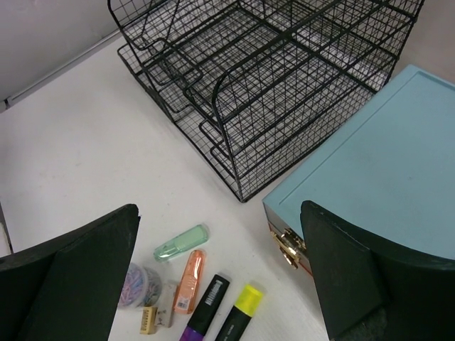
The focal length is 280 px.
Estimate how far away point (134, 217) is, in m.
0.144
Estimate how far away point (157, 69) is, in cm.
60.8
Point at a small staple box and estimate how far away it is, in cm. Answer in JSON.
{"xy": [149, 320], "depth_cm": 36.3}
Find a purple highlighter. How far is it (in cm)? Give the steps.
Pixel: (206, 307)
Edges: (197, 306), (215, 315)
Size in the image = √((215 − 197)² + (315 − 306)²) = 20 px
True size ≈ 2.6 cm
Distance from the camera = focal length × true size / size in the image = 280 × 2.6 / 20 = 36.4 cm
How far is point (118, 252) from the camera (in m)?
0.122
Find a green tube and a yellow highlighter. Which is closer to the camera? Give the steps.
Green tube: pixel (180, 243), depth ≈ 41.2 cm
Yellow highlighter: pixel (240, 312), depth ≈ 35.2 cm
Depths: 35.2 < 41.2
Closer: yellow highlighter
